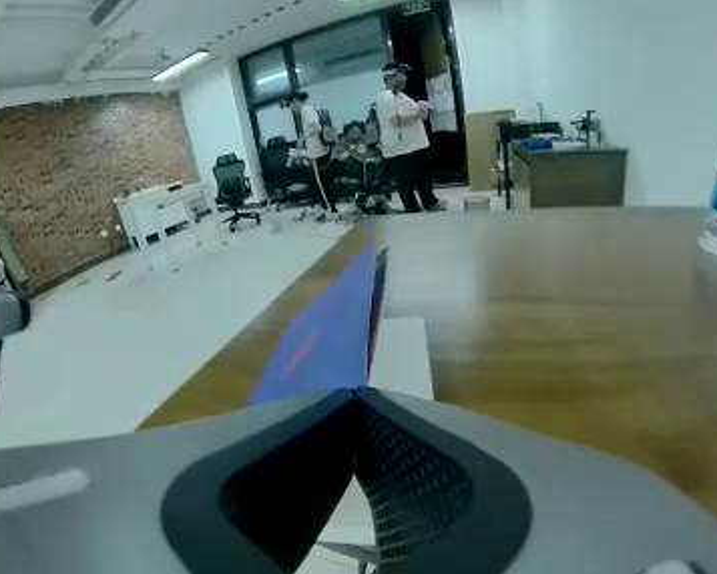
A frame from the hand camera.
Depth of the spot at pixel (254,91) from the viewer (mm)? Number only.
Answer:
4147
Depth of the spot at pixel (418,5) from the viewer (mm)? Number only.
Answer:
2718
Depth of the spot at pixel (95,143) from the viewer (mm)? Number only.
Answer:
3315
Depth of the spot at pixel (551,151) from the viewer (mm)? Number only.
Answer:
1163
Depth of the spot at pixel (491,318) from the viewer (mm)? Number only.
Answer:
293
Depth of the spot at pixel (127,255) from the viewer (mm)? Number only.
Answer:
3668
